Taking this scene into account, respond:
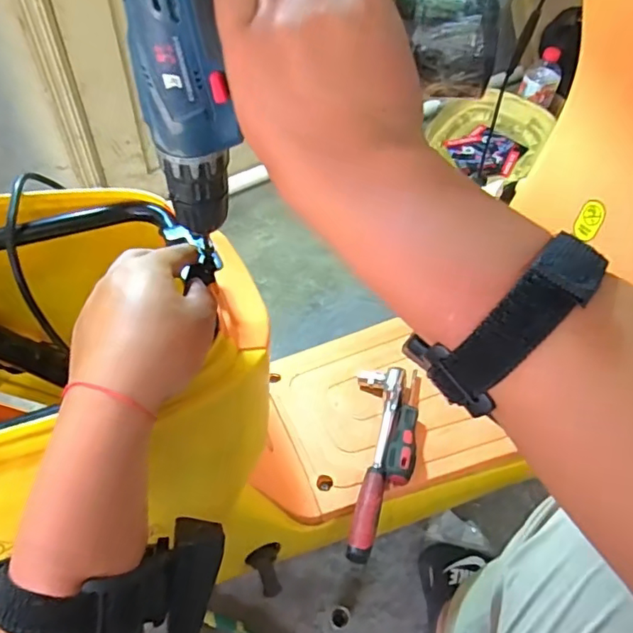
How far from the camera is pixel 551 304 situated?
194 mm

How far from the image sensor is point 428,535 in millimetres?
850

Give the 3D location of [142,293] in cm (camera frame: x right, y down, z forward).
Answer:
(-10.3, -1.4, 32.4)

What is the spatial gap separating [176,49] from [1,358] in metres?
0.418

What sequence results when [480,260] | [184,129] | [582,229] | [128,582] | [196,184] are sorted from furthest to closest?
[582,229] → [196,184] → [184,129] → [128,582] → [480,260]

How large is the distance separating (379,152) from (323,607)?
763 mm

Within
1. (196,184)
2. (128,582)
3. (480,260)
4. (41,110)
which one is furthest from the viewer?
(41,110)

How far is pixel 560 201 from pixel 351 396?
0.362 m

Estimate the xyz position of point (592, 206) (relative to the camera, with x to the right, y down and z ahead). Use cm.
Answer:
(32.7, -13.1, 64.9)

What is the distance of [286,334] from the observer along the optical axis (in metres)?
1.156

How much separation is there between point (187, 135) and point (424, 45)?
0.463 feet

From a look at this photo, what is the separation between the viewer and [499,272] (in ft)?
0.669

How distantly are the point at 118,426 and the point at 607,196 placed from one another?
23.39 inches

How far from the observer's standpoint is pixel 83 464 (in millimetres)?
279

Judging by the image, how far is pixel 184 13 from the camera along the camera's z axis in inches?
10.61

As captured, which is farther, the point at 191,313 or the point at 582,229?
the point at 582,229

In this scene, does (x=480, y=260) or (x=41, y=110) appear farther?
(x=41, y=110)

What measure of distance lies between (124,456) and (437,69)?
250mm

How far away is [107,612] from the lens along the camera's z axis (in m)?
0.274

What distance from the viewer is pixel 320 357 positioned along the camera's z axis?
0.759 meters

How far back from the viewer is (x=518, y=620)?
413 mm

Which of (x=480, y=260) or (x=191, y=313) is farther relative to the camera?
(x=191, y=313)

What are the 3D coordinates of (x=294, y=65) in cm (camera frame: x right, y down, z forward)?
(-1.0, -11.0, 24.1)
